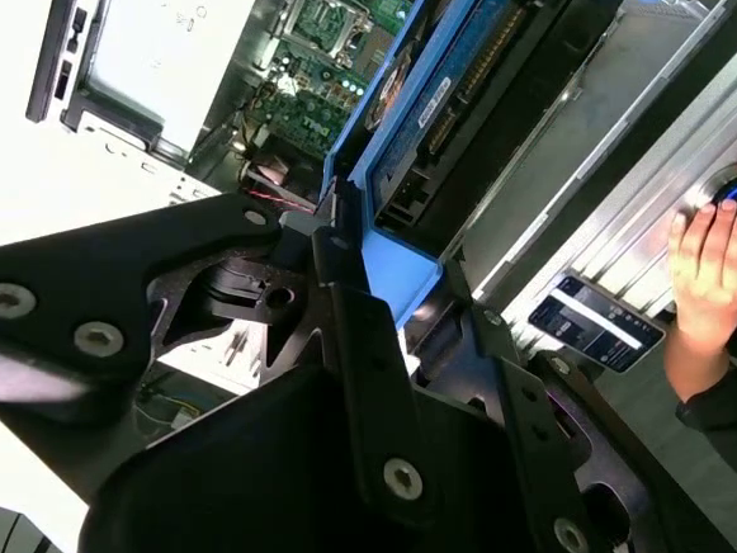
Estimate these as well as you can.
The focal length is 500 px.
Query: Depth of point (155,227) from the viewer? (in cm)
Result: 8.9 centimetres
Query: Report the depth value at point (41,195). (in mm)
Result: 360 millimetres
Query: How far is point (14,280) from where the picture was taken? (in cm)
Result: 6.7 centimetres
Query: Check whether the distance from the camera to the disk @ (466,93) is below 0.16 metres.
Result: yes
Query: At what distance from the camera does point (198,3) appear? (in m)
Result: 0.294 metres
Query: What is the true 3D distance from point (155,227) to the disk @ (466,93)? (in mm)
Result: 81 millimetres
